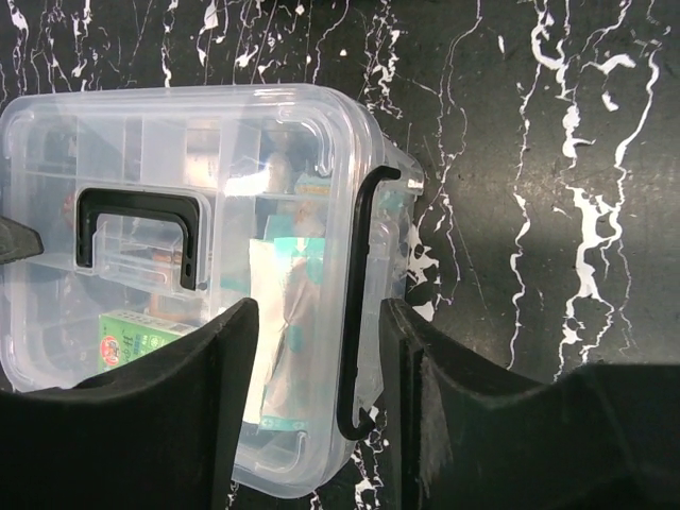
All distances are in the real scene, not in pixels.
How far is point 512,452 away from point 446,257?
22.4 cm

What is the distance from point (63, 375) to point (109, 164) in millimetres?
122

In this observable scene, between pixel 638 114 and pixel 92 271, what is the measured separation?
0.295 metres

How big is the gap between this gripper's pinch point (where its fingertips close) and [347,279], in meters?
0.017

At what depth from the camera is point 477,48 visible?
25.1cm

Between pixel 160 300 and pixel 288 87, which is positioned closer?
pixel 288 87

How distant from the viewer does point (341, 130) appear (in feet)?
0.494

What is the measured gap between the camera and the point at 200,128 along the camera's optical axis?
0.570 ft

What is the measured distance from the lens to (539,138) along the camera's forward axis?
0.241 metres

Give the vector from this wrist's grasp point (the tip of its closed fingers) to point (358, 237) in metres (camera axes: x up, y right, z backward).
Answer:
(0.025, 0.015, -0.005)

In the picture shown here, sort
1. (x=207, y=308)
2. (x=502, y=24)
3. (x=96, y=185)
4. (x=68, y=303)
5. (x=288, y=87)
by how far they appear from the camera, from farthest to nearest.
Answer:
1. (x=502, y=24)
2. (x=68, y=303)
3. (x=96, y=185)
4. (x=207, y=308)
5. (x=288, y=87)

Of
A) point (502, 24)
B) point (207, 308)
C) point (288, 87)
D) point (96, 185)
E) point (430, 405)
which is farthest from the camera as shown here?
point (502, 24)

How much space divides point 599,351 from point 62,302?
0.988 feet

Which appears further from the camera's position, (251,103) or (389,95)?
(389,95)

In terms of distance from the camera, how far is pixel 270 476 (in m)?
0.170

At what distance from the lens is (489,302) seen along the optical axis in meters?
0.259

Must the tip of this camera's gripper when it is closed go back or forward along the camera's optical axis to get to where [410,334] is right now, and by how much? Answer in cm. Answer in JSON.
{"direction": "back", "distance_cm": 4.5}

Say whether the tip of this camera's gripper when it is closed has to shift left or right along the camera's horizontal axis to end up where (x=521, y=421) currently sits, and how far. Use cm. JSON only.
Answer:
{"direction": "right", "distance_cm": 2.9}

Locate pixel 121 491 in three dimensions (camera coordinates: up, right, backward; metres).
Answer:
(-0.032, -0.030, -0.057)

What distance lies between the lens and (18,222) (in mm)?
213

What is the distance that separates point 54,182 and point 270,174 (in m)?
0.133

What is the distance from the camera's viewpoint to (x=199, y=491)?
81mm

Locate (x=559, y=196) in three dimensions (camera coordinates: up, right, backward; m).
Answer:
(0.036, 0.126, -0.239)

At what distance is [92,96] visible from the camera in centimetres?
19.8

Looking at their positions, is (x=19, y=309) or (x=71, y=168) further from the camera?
(x=19, y=309)

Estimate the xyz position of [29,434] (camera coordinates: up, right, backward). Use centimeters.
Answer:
(-1.7, -3.0, -4.0)

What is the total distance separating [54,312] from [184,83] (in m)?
0.208
